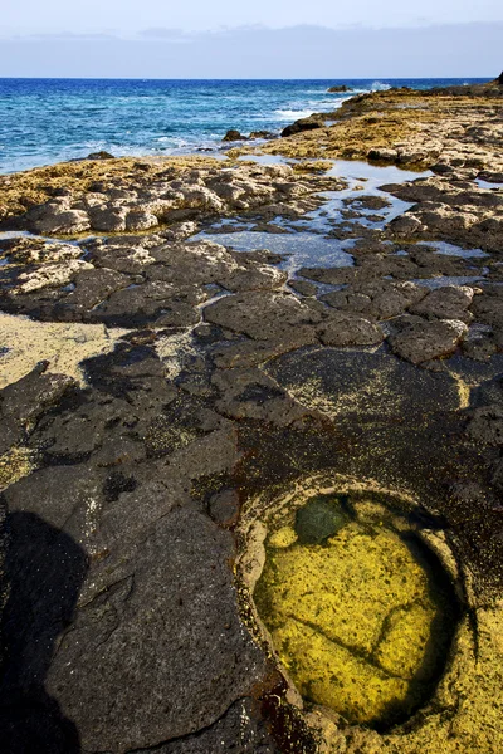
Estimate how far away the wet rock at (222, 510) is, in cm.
300.8
